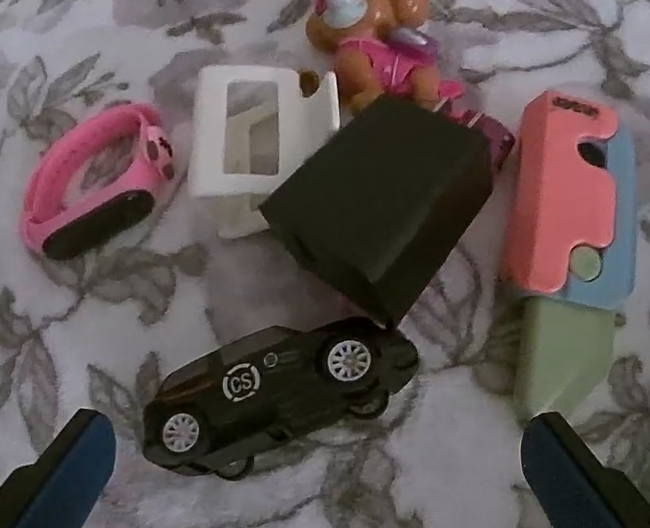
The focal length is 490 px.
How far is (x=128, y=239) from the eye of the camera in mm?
166

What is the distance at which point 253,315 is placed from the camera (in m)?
0.15

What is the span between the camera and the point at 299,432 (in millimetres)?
127

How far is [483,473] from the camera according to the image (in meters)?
0.12

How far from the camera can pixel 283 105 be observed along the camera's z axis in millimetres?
149

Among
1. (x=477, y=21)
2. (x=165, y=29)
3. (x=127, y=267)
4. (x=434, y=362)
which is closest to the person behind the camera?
(x=434, y=362)

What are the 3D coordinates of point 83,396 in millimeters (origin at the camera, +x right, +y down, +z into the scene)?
(-81, 44, 147)

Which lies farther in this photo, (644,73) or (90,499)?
(644,73)

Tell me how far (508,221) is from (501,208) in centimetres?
1.3

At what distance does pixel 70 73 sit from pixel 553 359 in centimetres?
23.5

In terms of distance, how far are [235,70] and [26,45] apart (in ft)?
0.52

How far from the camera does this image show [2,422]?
0.15 metres

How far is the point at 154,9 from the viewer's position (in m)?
0.21

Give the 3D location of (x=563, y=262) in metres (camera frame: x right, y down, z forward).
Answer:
(0.066, -0.001, 0.125)

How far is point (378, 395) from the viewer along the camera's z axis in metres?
0.13

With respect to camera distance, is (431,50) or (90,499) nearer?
(90,499)

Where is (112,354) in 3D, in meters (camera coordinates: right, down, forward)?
(-0.071, 0.030, 0.151)

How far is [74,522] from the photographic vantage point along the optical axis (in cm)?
7.9

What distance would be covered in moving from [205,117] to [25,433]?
0.415ft

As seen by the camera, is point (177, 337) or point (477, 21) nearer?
point (177, 337)

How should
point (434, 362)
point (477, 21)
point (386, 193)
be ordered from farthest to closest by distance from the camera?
point (477, 21) → point (434, 362) → point (386, 193)

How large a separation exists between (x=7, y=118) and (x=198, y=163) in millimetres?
143
